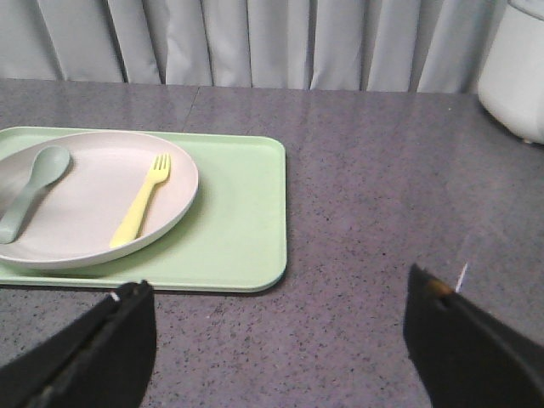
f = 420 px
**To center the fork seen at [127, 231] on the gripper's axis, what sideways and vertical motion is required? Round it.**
0.14 m left and 0.11 m down.

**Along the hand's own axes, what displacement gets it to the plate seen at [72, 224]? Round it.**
0.20 m left, 0.11 m down and 0.29 m forward.

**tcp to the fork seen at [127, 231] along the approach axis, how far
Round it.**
0.28 m.

